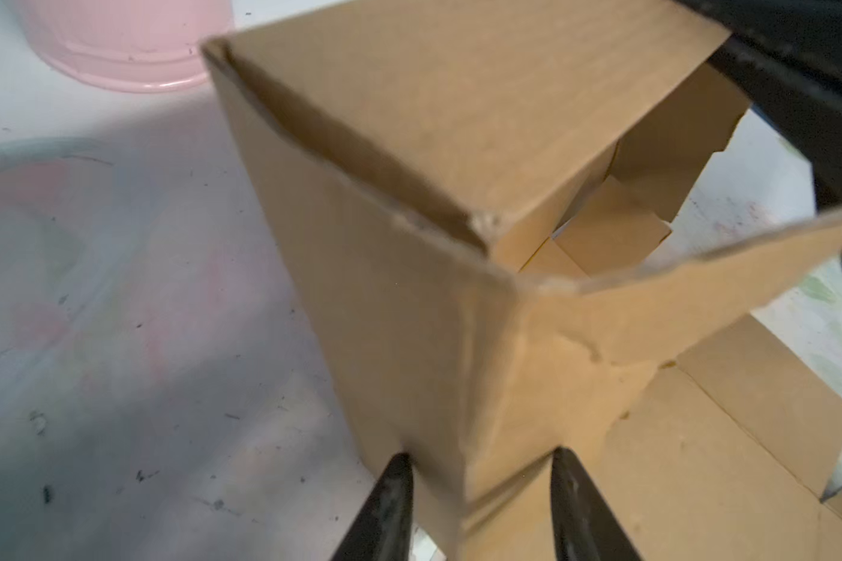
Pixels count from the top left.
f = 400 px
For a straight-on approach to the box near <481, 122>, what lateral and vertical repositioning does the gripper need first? right: 0.1 cm; up: 7.6 cm
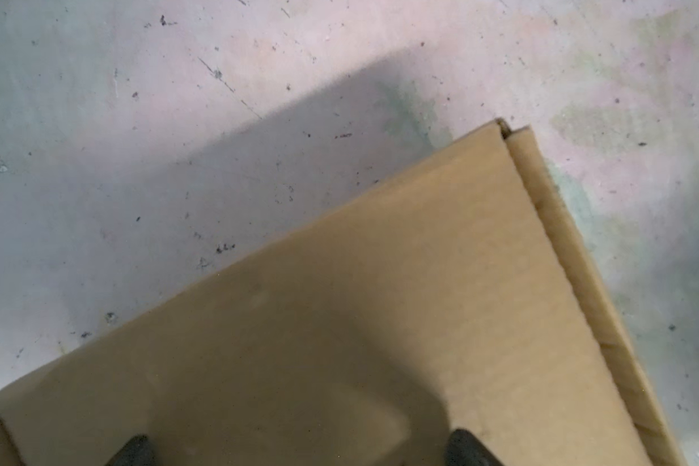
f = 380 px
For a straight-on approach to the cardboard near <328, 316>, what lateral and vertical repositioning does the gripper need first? right: 0.8 cm; up: 2.8 cm
